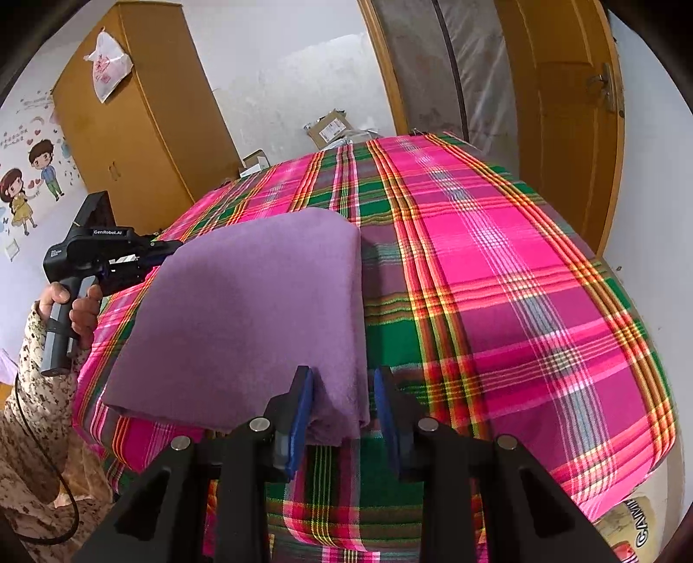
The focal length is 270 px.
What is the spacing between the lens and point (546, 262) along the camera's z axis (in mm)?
173

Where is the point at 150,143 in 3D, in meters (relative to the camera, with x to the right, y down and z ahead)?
(-0.894, -0.741, 0.808)

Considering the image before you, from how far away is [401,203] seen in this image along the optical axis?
29.9 cm

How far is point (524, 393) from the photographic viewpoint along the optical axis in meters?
0.115

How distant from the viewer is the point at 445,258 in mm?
210

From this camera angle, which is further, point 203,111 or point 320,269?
point 203,111

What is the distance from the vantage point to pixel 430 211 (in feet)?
0.881

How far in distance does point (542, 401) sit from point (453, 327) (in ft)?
0.248

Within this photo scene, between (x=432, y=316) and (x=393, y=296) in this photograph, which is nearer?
(x=432, y=316)

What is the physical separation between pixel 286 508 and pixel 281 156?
167.5 cm

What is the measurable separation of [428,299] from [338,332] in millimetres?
74

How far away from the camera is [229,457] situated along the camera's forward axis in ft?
0.203

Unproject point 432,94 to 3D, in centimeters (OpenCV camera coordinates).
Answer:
(55.0, -130.2, 119.6)

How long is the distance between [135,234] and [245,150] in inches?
59.47

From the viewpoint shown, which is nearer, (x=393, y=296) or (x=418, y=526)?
(x=418, y=526)

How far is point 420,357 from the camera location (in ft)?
0.502

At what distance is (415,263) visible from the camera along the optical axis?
215 millimetres

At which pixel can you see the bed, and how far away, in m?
(498, 277), 0.178 m
